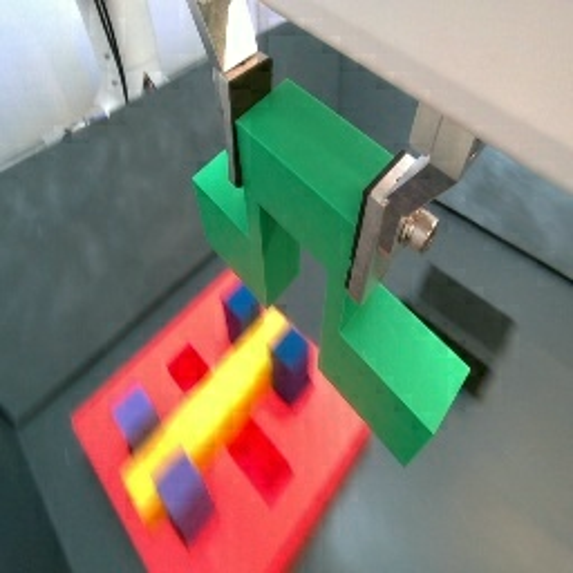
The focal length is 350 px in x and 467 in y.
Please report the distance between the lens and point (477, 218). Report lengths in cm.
57.8 cm.
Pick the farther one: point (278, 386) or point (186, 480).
Point (278, 386).
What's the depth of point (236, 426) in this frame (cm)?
35.8 cm.
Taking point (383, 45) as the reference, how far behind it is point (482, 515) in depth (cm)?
28.7 cm.
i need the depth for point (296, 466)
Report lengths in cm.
33.4 cm.
